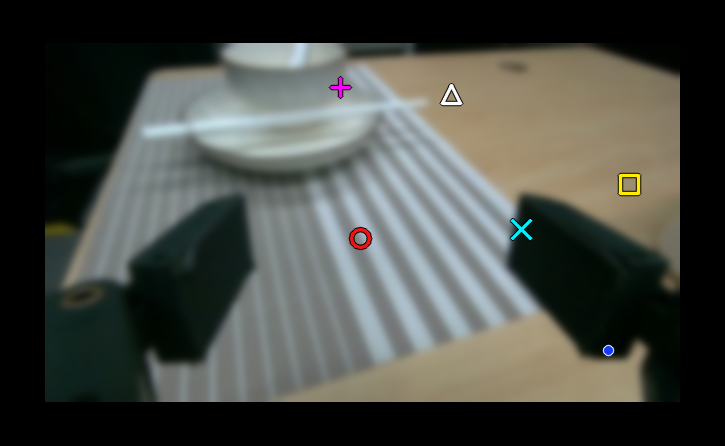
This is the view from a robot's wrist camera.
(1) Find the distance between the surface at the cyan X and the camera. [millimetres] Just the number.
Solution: 92
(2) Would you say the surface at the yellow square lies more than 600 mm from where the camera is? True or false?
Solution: false
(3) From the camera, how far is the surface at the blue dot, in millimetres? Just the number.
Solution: 70
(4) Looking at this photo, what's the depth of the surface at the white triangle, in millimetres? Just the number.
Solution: 436
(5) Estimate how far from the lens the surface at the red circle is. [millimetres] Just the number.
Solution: 228
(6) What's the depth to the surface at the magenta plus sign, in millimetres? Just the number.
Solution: 303
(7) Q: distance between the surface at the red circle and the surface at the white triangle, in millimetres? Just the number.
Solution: 303
